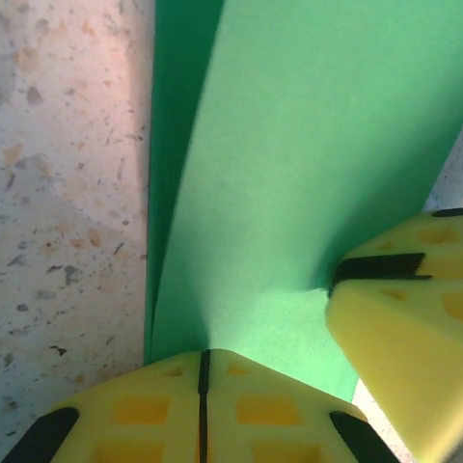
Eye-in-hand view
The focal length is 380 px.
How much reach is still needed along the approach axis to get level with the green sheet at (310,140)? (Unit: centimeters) About 1.5 cm.
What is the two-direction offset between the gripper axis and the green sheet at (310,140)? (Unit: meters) 0.023 m right / 0.053 m up.
